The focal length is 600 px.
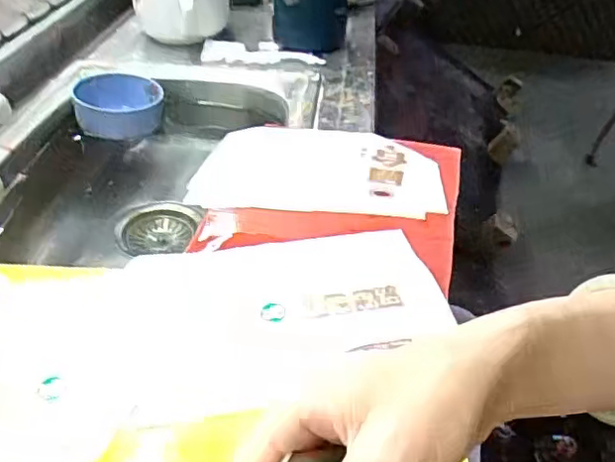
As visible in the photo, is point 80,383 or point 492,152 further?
point 492,152

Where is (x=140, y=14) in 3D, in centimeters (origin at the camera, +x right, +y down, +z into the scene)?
(-24.9, -32.2, 89.9)

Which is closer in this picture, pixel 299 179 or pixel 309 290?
pixel 309 290

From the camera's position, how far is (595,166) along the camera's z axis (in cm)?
238.7

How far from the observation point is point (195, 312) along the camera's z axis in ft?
1.417

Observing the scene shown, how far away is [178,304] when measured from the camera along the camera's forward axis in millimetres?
437

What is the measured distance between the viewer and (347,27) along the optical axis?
1.012 metres

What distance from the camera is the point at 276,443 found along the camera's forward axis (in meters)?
0.236

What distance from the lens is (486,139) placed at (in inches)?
86.77

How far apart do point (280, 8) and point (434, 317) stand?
0.624 meters

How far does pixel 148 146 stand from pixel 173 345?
0.422 meters

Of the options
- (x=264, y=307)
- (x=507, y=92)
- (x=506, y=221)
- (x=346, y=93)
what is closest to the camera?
(x=264, y=307)

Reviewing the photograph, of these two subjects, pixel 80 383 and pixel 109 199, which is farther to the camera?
pixel 109 199

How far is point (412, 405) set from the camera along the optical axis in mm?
223

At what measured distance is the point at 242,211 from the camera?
21.36 inches

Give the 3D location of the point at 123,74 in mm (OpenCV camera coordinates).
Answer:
(-248, -210, 812)

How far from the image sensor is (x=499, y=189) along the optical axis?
6.929 ft

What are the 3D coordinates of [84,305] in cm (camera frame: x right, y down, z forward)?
(-15.8, 5.3, 42.7)

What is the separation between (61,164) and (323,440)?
654 millimetres

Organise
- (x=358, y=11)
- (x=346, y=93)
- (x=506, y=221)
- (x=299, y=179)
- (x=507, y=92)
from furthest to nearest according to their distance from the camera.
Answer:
1. (x=507, y=92)
2. (x=506, y=221)
3. (x=358, y=11)
4. (x=346, y=93)
5. (x=299, y=179)

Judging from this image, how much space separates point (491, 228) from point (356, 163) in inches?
43.92

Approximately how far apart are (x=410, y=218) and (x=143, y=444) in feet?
1.001
